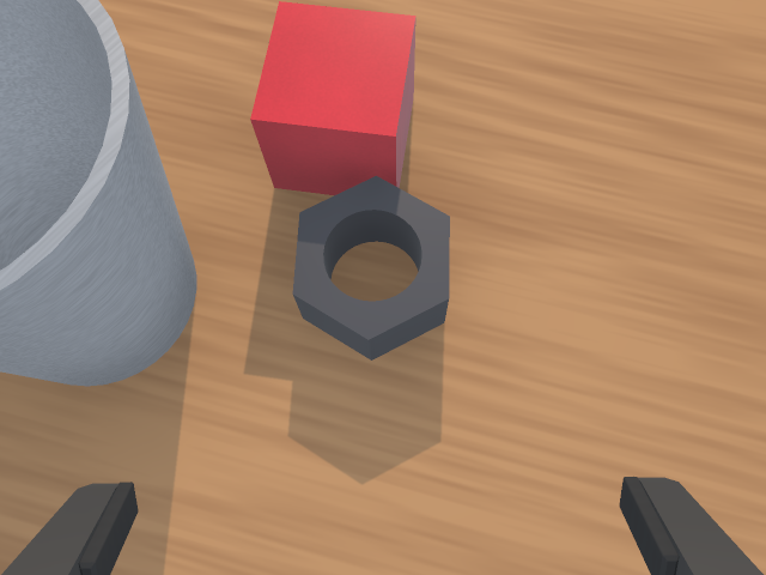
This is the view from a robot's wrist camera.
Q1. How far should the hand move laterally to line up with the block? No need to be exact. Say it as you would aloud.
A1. Left by one centimetre.

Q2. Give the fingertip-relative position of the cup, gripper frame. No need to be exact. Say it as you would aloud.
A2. Left by five centimetres, up by three centimetres, forward by four centimetres.

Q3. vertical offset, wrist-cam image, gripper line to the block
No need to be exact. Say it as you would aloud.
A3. Up by four centimetres.

